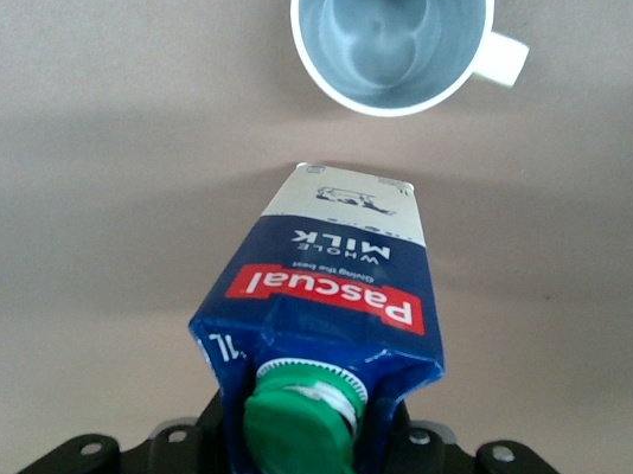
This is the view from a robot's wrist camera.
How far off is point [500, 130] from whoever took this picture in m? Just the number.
0.291

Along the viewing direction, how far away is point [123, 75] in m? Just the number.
0.300

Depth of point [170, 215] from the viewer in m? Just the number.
0.334

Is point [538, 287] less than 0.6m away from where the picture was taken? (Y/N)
Y

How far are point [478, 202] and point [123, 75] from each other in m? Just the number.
0.248

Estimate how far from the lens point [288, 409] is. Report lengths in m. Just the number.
0.114

